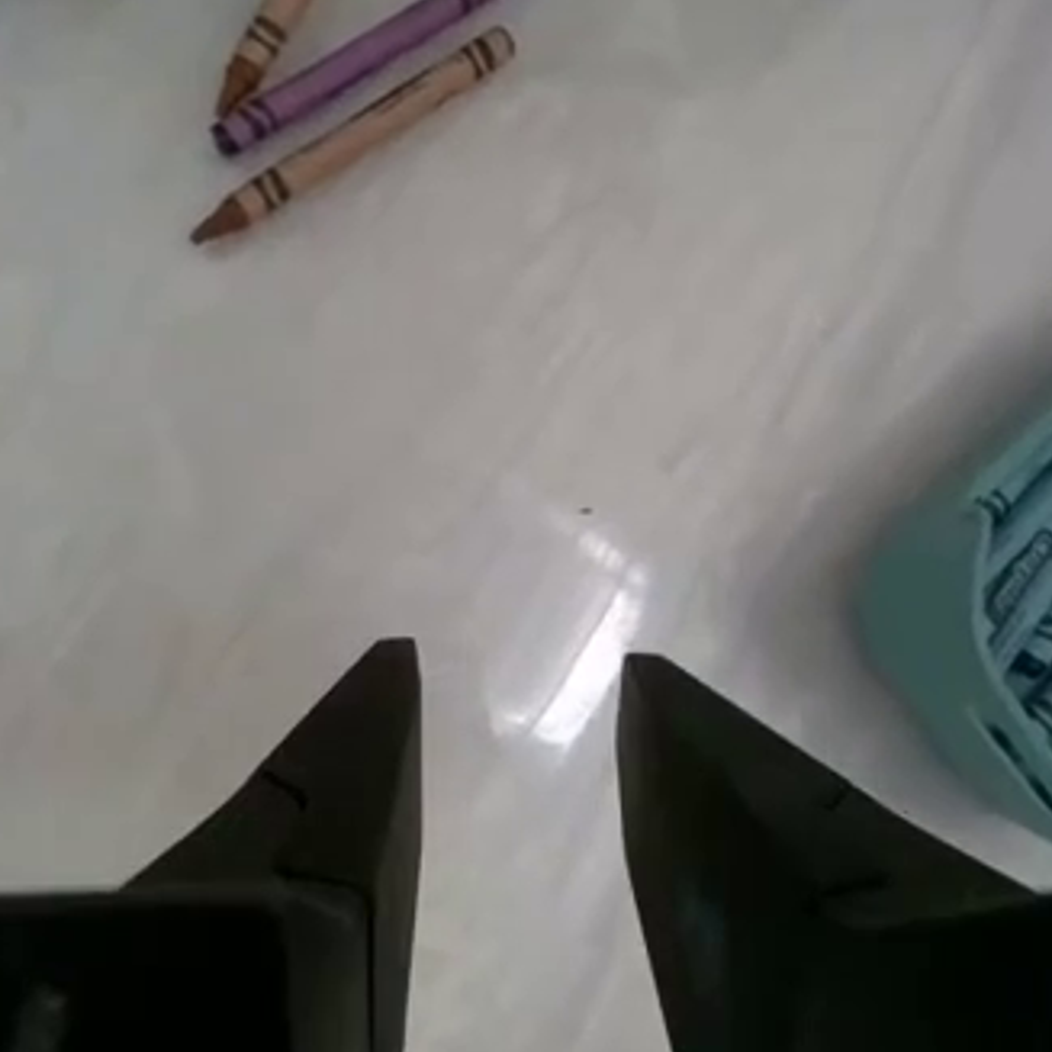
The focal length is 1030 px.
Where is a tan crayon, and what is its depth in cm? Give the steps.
Location: (484, 56)
Opposite edges: (193, 240), (514, 38)
Apparent size = √((514 − 193)² + (240 − 38)²) = 379 px
True size ≈ 9.4 cm
Distance = focal length × true size ÷ apparent size = 1030 × 9.4 ÷ 379 = 25.5 cm
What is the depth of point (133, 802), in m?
0.226
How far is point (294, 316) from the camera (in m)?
0.243
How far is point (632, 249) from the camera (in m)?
0.260
